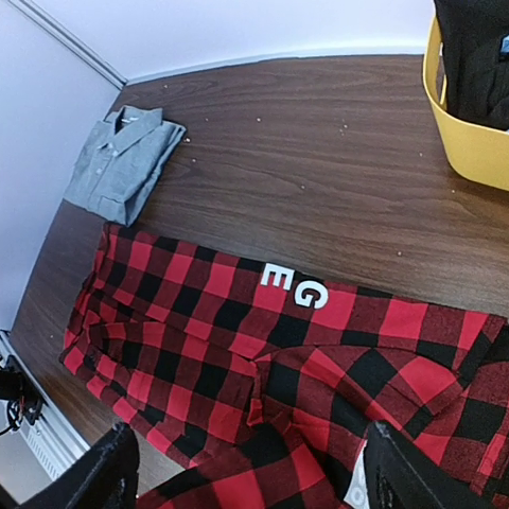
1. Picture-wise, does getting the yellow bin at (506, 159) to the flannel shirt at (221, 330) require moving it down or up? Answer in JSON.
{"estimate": "down"}
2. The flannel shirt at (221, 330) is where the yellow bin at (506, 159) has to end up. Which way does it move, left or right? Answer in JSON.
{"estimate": "left"}
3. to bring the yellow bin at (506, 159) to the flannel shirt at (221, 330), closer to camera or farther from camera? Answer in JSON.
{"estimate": "farther"}
